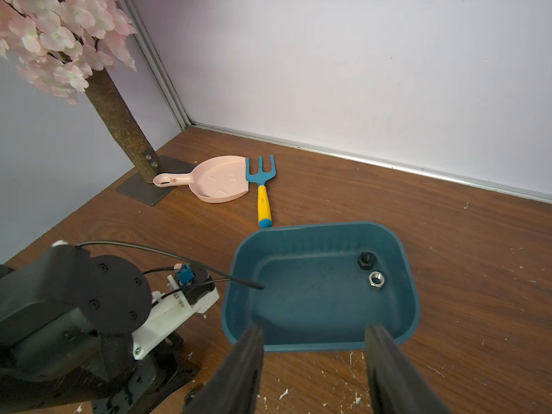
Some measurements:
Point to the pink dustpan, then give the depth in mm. (222,183), 593 mm
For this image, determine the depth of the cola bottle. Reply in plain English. I don't see any cola bottle in this image.
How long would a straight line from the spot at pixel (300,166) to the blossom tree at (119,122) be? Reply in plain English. Best guess: 402 mm.
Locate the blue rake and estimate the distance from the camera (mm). (263,194), 515 mm
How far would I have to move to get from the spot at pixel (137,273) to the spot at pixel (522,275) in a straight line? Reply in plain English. approx 499 mm
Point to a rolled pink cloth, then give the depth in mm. There isn't a rolled pink cloth in this view.
